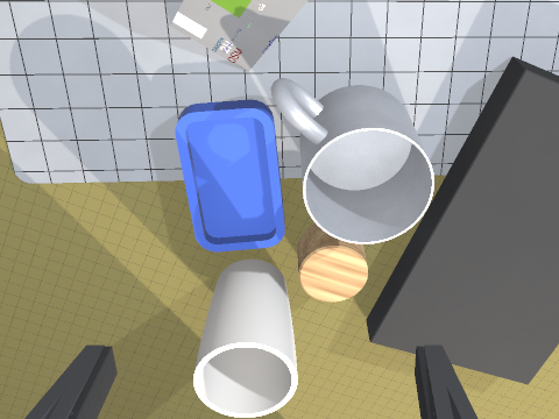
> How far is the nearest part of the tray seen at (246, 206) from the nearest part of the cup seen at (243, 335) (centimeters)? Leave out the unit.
1.6
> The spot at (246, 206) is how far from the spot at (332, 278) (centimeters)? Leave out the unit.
7.2
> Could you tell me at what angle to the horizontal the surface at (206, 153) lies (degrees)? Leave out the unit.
0
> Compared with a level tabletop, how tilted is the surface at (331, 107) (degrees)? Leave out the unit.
90
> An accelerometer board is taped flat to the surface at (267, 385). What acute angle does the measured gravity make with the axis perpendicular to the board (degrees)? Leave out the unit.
88
